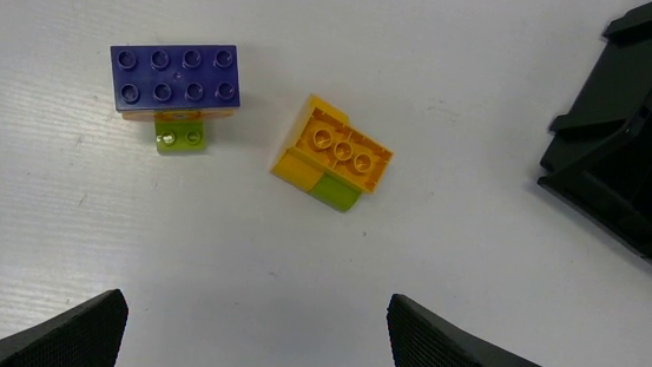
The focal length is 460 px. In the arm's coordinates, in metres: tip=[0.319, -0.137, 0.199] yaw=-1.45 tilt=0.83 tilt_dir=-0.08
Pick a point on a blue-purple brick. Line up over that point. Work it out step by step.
Blue-purple brick: pixel (175, 77)
Spot straight below the gripper: (212, 249)
Offset right in the picture ≈ -0.026 m
Offset up in the picture ≈ 0.095 m
Picture right, in the arm's axes = (cos(yaw), sin(yaw)) = (cos(-1.45), sin(-1.45)) = (0.121, -0.993)
Picture up, in the arm's axes = (-sin(yaw), cos(yaw)) = (0.993, 0.121)
Move = offset right × picture right + offset up × picture up = -0.026 × (0.121, -0.993) + 0.095 × (0.993, 0.121) = (0.091, 0.037) m
Target = tip + move = (0.319, -0.137) + (0.091, 0.037) = (0.410, -0.100) m
Length of the move = √(0.091² + 0.037²) = 0.098 m
Already lined up (within 0.02 m)? 0.098 ≥ 0.02, so no
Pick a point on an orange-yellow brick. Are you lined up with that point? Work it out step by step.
Orange-yellow brick: pixel (336, 150)
Spot straight below the gripper: (212, 249)
Offset right in the picture ≈ 0.081 m
Offset up in the picture ≈ 0.069 m
Picture right, in the arm's axes = (cos(yaw), sin(yaw)) = (cos(-1.45), sin(-1.45)) = (0.121, -0.993)
Picture up, in the arm's axes = (-sin(yaw), cos(yaw)) = (0.993, 0.121)
Move = offset right × picture right + offset up × picture up = 0.081 × (0.121, -0.993) + 0.069 × (0.993, 0.121) = (0.078, -0.072) m
Target = tip + move = (0.319, -0.137) + (0.078, -0.072) = (0.397, -0.209) m
Length of the move = √(0.078² + (-0.072)²) = 0.106 m
Lined up (within 0.02 m)? 0.106 ≥ 0.02, so no
